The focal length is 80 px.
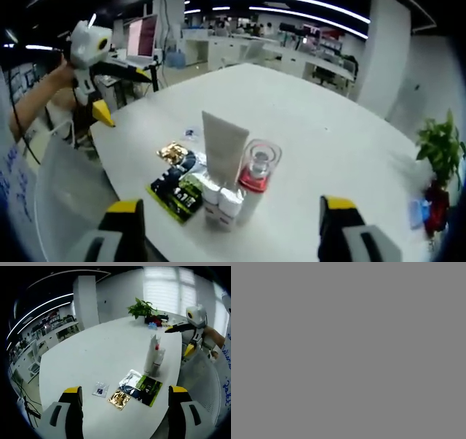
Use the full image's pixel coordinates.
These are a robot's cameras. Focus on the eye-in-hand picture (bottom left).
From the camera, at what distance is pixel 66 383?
294 millimetres

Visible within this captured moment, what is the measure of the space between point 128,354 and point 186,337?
5.047ft

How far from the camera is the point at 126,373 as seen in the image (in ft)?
1.12

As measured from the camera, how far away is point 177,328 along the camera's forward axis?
0.829 feet

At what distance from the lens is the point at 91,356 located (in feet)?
1.53

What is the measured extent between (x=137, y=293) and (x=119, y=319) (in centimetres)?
148.4

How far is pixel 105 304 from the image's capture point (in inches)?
103.52

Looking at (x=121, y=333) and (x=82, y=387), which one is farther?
(x=121, y=333)

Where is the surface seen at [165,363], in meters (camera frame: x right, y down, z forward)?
(0.238, 0.048, 0.377)

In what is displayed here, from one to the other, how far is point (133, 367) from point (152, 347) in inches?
6.82

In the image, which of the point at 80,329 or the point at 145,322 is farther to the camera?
the point at 80,329

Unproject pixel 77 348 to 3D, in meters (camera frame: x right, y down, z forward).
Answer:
(-0.376, -0.049, 0.555)

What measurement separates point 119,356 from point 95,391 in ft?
0.81

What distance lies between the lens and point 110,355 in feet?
1.52

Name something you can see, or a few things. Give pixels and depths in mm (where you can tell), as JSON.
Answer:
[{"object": "potted plant", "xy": [141, 307], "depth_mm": 872}, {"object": "red collar", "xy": [157, 348]}, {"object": "tall white tube", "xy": [152, 354], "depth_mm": 244}, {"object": "white table", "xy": [93, 359], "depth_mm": 435}]

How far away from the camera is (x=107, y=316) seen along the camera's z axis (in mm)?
2937

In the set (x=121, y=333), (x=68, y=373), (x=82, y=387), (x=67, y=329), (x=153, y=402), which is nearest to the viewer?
(x=153, y=402)

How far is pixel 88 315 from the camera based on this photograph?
2284 millimetres
